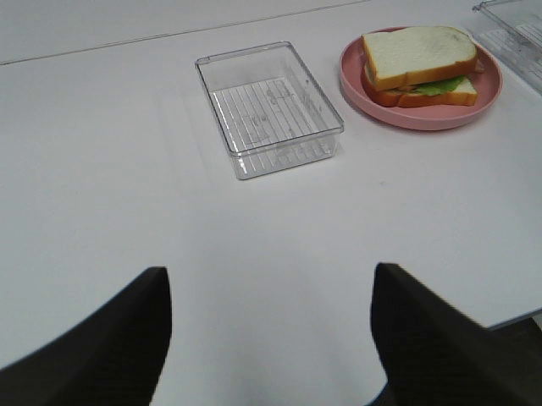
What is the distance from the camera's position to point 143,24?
71.0 cm

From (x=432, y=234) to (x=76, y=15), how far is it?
2.235 ft

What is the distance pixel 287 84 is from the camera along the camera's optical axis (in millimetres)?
594

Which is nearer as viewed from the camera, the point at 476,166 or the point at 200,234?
the point at 200,234

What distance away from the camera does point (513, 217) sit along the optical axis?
43.6cm

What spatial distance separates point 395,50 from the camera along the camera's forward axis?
21.48 inches

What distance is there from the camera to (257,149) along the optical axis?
0.448 m

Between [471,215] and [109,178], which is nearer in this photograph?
[471,215]

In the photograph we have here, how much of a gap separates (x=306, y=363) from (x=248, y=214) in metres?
0.162

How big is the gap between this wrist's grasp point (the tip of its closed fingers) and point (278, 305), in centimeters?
26.7

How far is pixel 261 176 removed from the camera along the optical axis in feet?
1.578

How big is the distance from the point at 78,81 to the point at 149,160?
207 millimetres

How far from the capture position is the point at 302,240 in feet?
1.385

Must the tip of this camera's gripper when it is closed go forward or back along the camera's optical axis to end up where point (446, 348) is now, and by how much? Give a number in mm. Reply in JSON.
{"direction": "back", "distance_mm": 43}

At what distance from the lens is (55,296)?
388mm

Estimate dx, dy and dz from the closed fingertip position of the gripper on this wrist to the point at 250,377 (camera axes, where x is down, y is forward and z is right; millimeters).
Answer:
(123, 217, -15)

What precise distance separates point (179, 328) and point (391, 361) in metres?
0.293

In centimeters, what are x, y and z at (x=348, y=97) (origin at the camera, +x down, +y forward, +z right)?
(-11.9, 57.2, 10.8)

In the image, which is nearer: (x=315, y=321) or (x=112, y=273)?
(x=315, y=321)

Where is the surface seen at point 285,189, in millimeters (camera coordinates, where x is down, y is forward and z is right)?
(6, 467, 18)

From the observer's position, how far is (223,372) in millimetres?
340

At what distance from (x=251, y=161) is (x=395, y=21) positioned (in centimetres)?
41.5

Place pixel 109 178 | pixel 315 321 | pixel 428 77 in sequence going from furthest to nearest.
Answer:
pixel 428 77 → pixel 109 178 → pixel 315 321

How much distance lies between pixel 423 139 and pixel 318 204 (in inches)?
6.54

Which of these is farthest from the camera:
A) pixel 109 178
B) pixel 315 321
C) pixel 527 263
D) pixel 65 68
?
pixel 65 68

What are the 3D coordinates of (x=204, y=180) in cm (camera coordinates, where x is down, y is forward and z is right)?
(-0.4, 47.8, -7.4)

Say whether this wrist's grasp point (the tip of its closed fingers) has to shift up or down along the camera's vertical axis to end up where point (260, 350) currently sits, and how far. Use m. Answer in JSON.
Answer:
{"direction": "down", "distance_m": 0.107}
